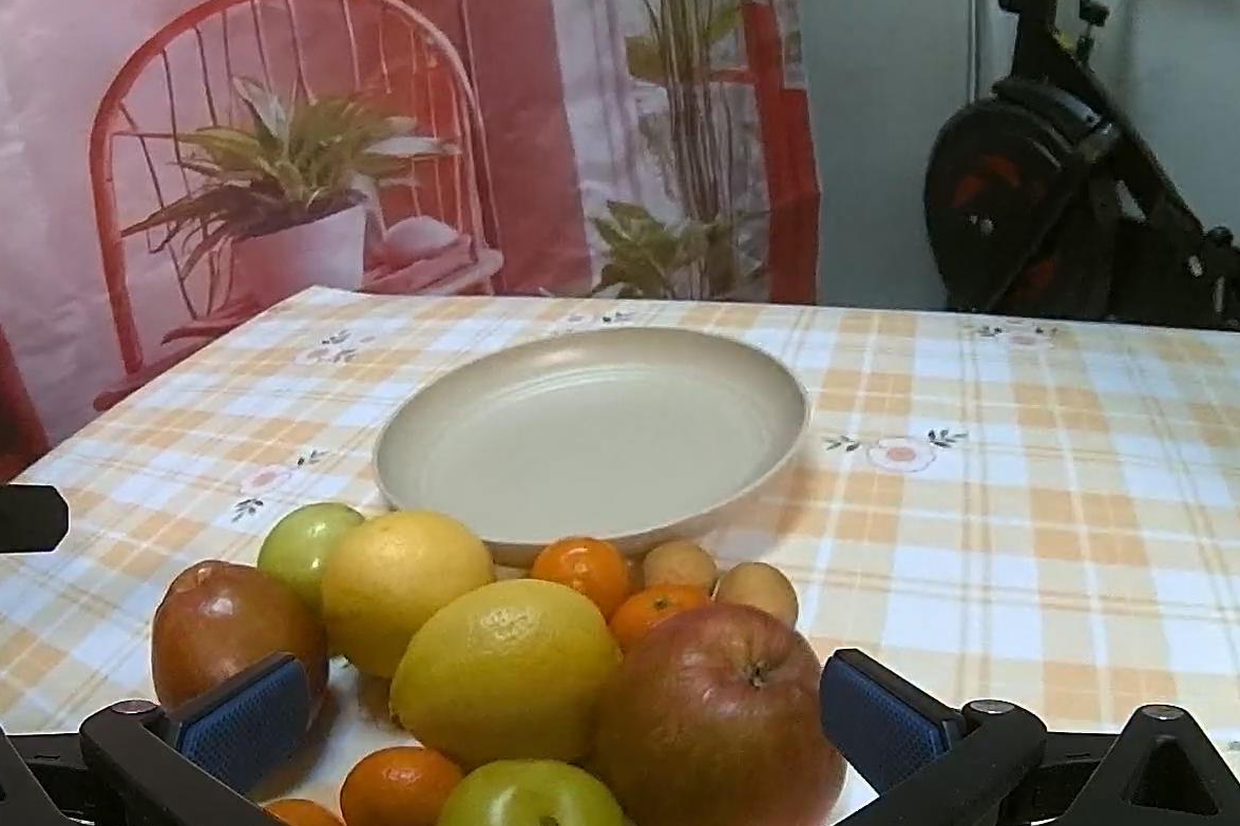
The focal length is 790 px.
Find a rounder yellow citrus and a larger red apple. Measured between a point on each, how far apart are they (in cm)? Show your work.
Rounder yellow citrus: at (406, 586), depth ≈ 23.5 cm
Larger red apple: at (718, 723), depth ≈ 16.2 cm
Gap in the image plane ≈ 8.3 cm
Depth gap = 23.5 - 16.2 = 7.3 cm
Straight-line distance = √(gap in the image plane² + depth gap²) = √(8.3² + 7.3²) = 11.1 cm
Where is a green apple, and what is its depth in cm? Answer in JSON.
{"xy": [533, 818], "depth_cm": 16.1}
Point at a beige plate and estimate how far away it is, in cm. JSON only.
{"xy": [739, 369], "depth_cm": 38.6}
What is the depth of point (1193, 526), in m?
0.248
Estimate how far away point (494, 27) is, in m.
0.744
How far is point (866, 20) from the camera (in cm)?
127.6
